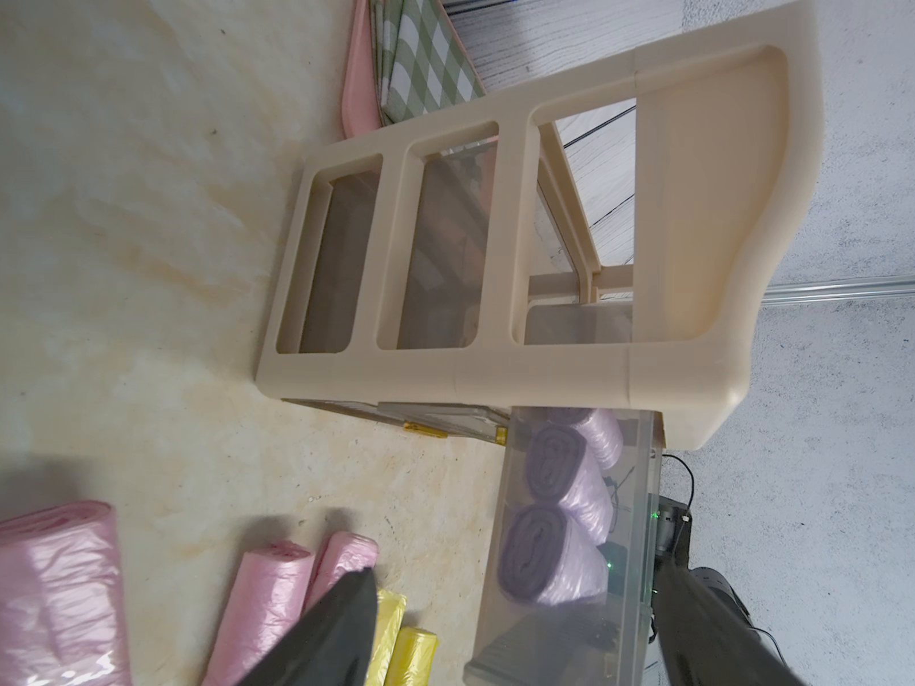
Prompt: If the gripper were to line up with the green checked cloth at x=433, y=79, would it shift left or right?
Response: Left.

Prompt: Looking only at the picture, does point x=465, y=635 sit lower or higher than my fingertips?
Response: Lower.

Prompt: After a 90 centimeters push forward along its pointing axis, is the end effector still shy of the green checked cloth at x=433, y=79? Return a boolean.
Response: False

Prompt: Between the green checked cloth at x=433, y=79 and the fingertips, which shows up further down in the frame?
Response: The fingertips.

